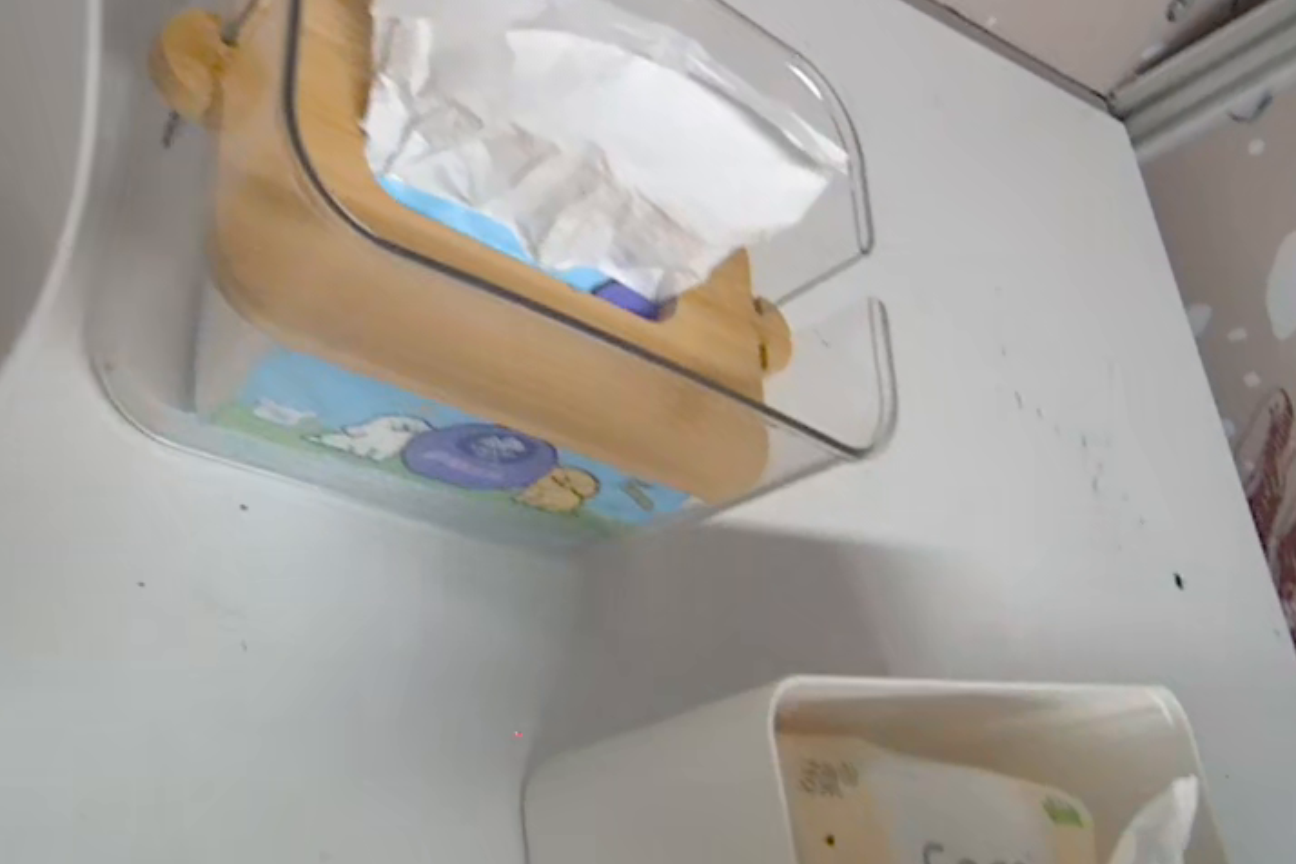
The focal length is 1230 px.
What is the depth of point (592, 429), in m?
0.307
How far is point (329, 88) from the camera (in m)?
0.287
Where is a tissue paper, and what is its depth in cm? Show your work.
Position in the image: (556, 113)
Edges: (372, 40), (782, 229)
Span in the image = sqrt((782 - 372)^2 + (229 - 40)^2) = 451 px
Physical span: about 11.5 cm
Distance = focal length * physical span / span in the image = 1230 * 11.5 / 451 = 31.4 cm
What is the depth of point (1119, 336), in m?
0.710
